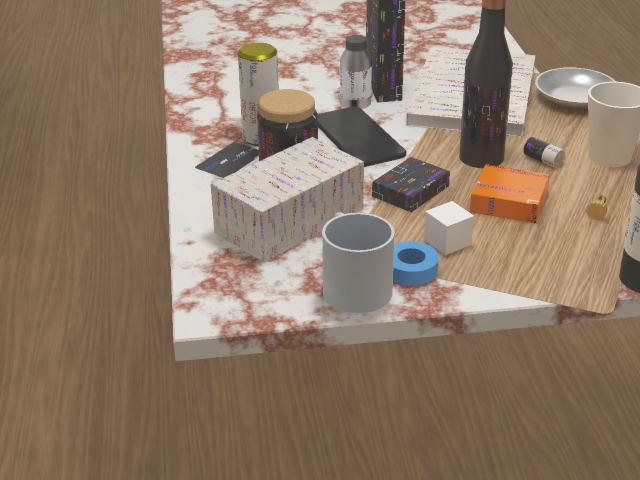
> depth from camera for the box at <509, 193>
Tell me briefly.
The depth is 130 centimeters.
> If you measured from the camera, how much farther would the spot at pixel <65, 328> be than the spot at pixel <213, 222>? Tell me briefly.
It's 103 centimeters deeper.
> Checking: how far is the spot at pixel <380, 153> from my camera right now? Tell me briefly.
Maybe 143 centimeters.
> Estimate how far from the lens the cup at <613, 122> is. Tell me briefly.
The depth is 136 centimeters.
> How far into the scene is the bottle at <486, 91>, counting from the camera? Tell me briefly.
I'd estimate 135 centimeters.
> Please tell me the depth of the spot at pixel <156, 201> as seen from the camera. Tell me briefly.
It's 278 centimeters away.
> Which object has the greater depth, the spot at pixel <30, 321> or the spot at pixel <246, 225>? Tell me briefly.
The spot at pixel <30, 321> sits farther back.
